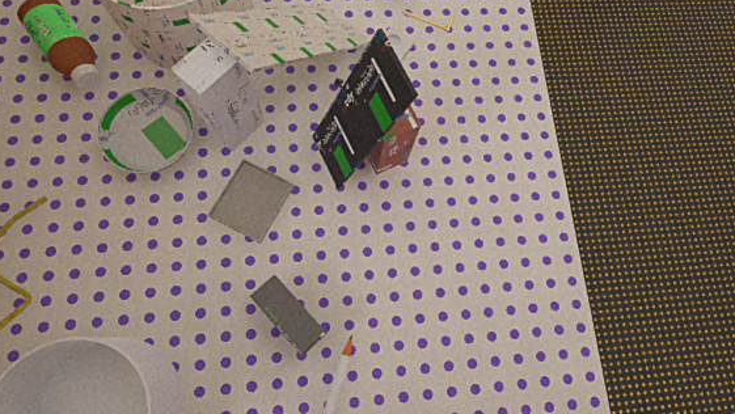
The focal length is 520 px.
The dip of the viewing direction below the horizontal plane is 76°.
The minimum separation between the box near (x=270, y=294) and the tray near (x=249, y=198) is 5.1 centimeters.
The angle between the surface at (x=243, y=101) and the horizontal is 90°.
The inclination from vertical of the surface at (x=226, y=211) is 89°.
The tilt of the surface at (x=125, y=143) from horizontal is 1°.
